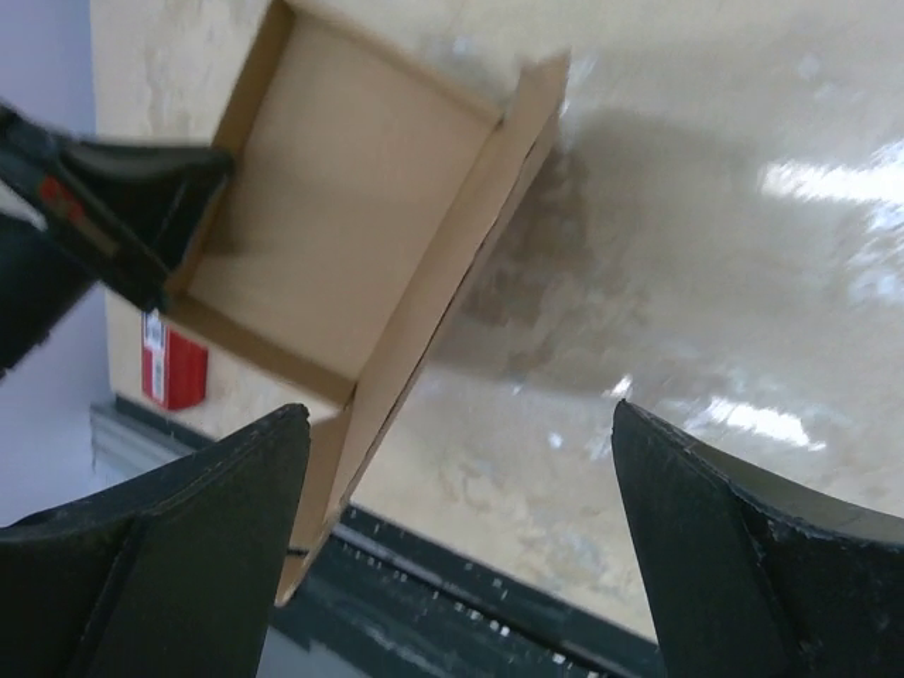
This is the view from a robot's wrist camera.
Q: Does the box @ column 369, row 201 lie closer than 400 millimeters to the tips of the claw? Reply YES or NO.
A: YES.
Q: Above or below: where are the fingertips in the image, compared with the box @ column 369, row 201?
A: Below.
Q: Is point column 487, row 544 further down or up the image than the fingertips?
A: Down.
